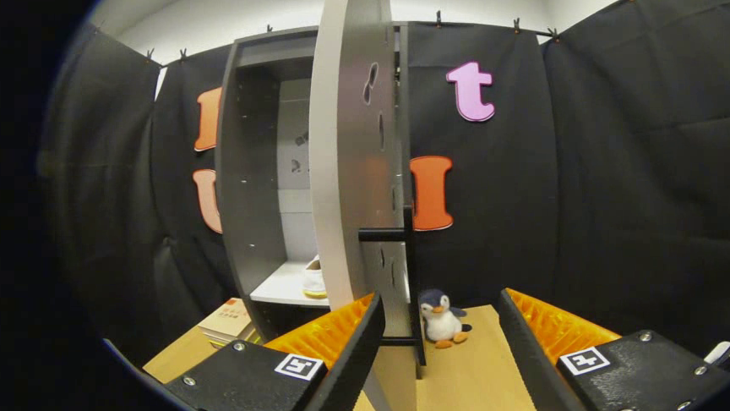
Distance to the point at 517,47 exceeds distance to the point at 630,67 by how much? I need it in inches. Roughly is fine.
17
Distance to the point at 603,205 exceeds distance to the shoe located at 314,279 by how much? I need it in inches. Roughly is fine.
7
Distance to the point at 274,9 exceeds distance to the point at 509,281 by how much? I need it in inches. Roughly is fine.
7
